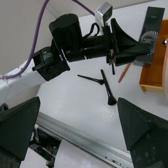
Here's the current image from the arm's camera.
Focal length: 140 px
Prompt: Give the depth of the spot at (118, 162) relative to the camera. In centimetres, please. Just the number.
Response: 49.9

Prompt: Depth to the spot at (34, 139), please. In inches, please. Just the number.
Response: 27.4

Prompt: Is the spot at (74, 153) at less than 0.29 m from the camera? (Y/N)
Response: N.

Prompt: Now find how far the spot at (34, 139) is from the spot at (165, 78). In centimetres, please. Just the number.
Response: 65.5

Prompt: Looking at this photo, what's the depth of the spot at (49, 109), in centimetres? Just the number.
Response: 80.2

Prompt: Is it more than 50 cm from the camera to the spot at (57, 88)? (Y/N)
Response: Y.

